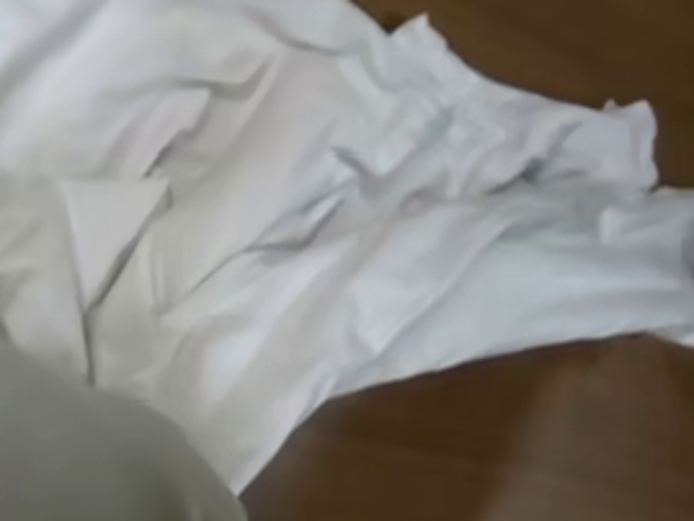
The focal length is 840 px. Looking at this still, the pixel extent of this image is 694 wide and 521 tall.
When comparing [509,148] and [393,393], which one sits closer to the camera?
[393,393]

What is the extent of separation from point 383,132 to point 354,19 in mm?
54

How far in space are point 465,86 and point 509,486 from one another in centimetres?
21.2

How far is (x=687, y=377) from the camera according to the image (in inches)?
22.39

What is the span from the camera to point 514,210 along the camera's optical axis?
1.442 ft

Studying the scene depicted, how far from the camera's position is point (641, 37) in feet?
1.816

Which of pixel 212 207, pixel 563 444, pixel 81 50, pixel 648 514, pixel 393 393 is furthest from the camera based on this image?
pixel 648 514

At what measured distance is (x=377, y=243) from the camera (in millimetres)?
390

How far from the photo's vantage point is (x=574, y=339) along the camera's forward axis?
504 millimetres

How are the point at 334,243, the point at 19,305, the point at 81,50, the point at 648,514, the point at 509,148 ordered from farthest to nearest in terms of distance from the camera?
1. the point at 648,514
2. the point at 509,148
3. the point at 334,243
4. the point at 81,50
5. the point at 19,305

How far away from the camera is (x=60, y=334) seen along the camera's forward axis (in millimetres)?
301

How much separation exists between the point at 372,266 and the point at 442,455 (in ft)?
0.380

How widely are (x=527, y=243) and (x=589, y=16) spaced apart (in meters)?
0.161

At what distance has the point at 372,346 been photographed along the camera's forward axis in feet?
1.243

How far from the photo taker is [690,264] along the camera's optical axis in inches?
20.46

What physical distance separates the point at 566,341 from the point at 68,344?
300mm

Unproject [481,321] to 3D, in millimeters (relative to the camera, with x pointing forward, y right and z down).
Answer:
(426, 63, 30)

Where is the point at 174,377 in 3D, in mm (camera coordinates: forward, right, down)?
(331, -70, 47)

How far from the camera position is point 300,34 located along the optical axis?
1.258 feet

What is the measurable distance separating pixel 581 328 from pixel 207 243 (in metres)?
0.222

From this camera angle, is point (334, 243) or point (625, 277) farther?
point (625, 277)

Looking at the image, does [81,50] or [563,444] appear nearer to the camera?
[81,50]

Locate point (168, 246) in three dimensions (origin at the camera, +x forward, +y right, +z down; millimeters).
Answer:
(334, -73, -6)
